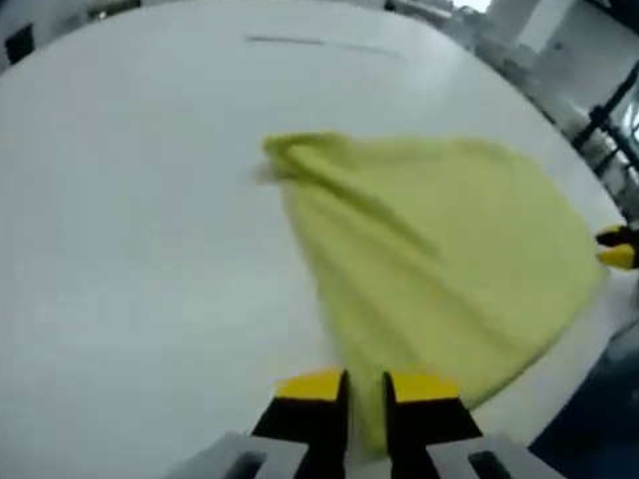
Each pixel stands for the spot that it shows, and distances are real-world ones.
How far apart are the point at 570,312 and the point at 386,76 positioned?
1.240 ft

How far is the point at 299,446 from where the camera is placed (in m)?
0.062

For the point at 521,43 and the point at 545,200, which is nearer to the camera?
the point at 545,200

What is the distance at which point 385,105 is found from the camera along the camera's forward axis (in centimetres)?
29.1

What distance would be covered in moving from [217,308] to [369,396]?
89 millimetres

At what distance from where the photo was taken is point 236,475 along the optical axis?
0.049 metres

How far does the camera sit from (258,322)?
13.8cm

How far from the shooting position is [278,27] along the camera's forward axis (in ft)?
1.380

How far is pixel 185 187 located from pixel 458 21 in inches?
94.51

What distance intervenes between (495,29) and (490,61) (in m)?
0.928

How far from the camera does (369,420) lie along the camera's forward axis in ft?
0.374

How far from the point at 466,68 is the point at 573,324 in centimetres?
63.9

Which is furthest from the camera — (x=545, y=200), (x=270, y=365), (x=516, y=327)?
(x=545, y=200)

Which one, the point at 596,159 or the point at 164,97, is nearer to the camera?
the point at 164,97

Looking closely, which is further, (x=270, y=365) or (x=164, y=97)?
(x=164, y=97)

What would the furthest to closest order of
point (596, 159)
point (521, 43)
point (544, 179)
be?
1. point (521, 43)
2. point (596, 159)
3. point (544, 179)

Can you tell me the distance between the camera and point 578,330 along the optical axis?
0.164 meters

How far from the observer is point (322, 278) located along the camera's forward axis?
0.502 ft

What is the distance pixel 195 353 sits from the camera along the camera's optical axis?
0.401 feet

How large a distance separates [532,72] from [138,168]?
3.815 m

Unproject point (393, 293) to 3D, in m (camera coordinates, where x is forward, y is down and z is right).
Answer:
(0.156, 0.031, 0.042)

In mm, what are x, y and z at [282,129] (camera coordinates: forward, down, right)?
(229, -95, -34)

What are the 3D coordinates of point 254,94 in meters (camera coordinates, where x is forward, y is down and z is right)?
(0.256, -0.147, -0.071)
